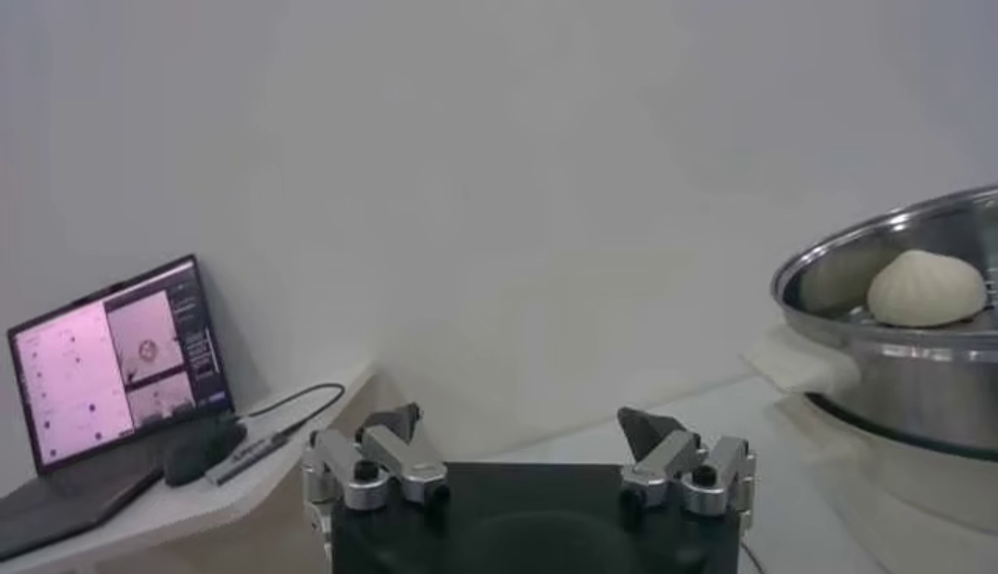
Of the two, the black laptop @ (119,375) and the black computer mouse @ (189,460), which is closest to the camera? the black computer mouse
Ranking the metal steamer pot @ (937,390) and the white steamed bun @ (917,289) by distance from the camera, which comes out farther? the white steamed bun
